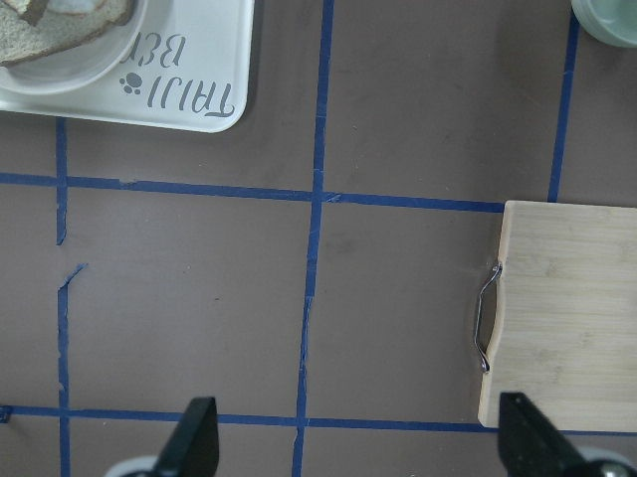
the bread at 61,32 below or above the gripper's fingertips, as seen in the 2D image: above
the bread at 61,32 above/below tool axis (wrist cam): up by 21.1 centimetres
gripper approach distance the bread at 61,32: 26.9 centimetres
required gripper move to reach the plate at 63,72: left by 25.2 centimetres; up by 18.2 centimetres; forward by 28.9 centimetres
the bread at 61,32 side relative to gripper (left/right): left
